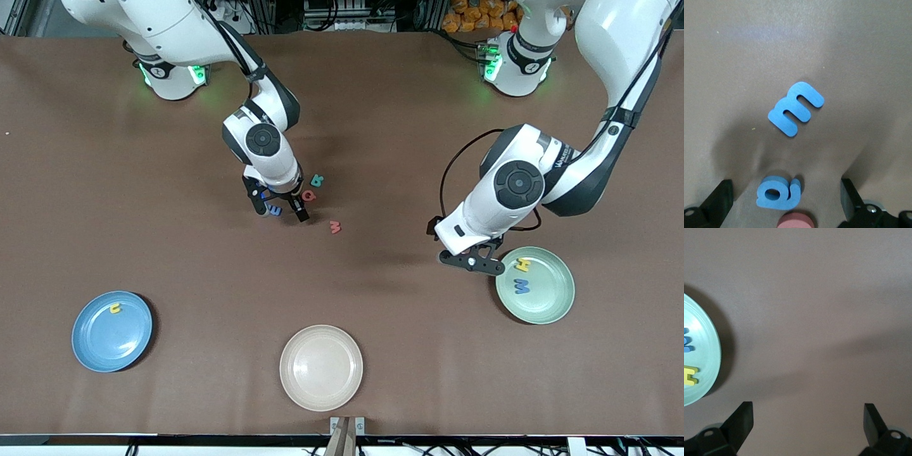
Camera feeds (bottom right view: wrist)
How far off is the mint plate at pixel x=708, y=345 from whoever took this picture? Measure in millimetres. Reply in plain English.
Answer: Somewhere near 298 millimeters.
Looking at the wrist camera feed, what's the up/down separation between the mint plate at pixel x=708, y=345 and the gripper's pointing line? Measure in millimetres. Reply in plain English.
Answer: Go 45 millimeters up.
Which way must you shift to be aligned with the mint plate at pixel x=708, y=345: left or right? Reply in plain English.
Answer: Left for the mint plate at pixel x=708, y=345.
